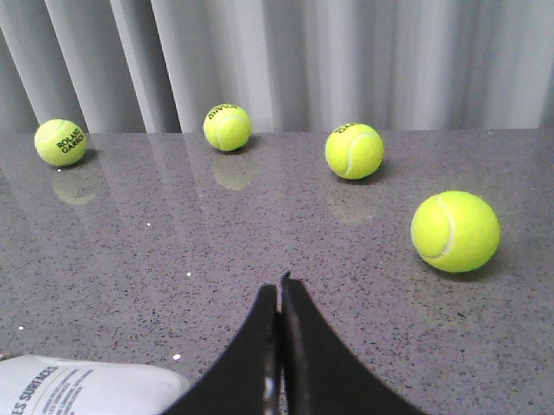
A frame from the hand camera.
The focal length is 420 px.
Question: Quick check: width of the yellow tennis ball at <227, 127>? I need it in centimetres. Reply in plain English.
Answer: The estimated width of the yellow tennis ball at <227, 127> is 6.5 cm.

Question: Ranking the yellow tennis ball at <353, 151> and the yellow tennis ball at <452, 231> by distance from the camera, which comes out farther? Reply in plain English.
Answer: Looking at the yellow tennis ball at <353, 151> and the yellow tennis ball at <452, 231>, the one further back is the yellow tennis ball at <353, 151>.

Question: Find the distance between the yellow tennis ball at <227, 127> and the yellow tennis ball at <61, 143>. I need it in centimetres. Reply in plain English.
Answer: In the real scene, the yellow tennis ball at <227, 127> and the yellow tennis ball at <61, 143> are separated by 23.4 cm, point to point.

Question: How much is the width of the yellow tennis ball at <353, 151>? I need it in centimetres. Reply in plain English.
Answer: The breadth of the yellow tennis ball at <353, 151> is about 6.5 cm.

